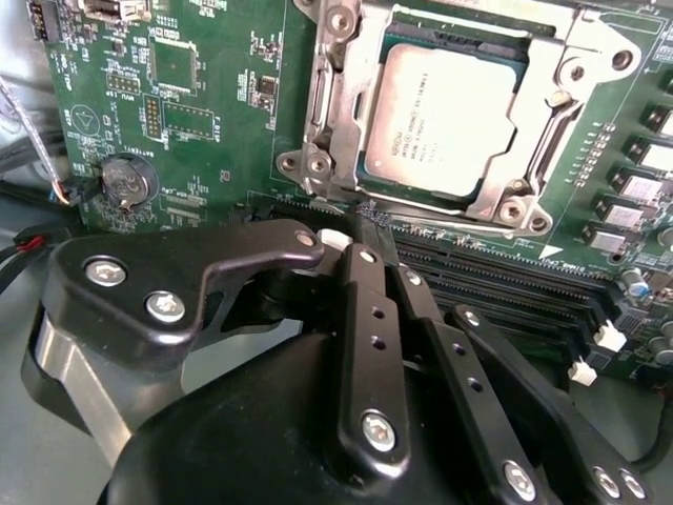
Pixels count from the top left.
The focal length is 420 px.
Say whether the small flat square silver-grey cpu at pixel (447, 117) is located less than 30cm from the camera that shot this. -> Yes
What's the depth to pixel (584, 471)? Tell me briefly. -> Looks like 7.8cm.
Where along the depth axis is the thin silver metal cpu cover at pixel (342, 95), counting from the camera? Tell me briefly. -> About 13.3cm from the camera.
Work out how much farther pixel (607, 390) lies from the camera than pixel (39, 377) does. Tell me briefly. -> Estimated 10.1cm.
